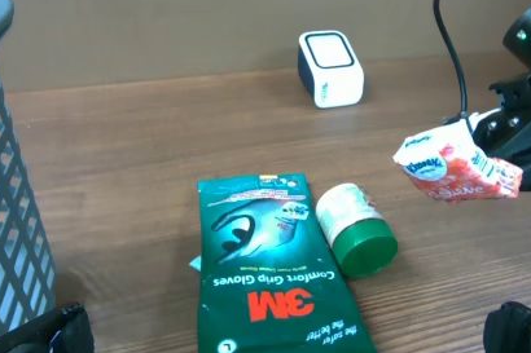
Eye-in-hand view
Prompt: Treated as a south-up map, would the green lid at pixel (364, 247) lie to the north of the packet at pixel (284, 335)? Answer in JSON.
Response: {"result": "no"}

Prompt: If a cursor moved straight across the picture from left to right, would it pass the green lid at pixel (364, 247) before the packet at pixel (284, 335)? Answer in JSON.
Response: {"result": "no"}

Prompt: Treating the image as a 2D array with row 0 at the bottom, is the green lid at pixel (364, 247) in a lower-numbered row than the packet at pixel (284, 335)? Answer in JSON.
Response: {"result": "no"}

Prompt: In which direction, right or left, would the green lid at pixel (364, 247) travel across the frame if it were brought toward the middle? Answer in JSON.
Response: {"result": "left"}

